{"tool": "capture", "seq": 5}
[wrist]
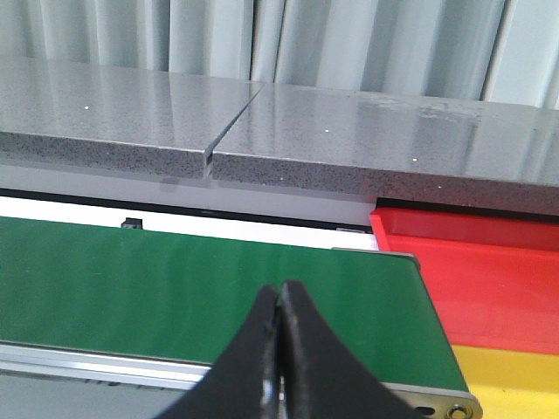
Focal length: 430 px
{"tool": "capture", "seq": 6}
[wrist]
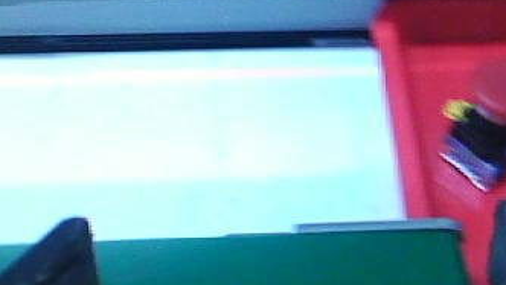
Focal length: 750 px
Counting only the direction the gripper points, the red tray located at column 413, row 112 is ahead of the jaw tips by 12.7 inches.
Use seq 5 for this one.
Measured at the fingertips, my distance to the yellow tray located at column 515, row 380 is 12.2 inches.
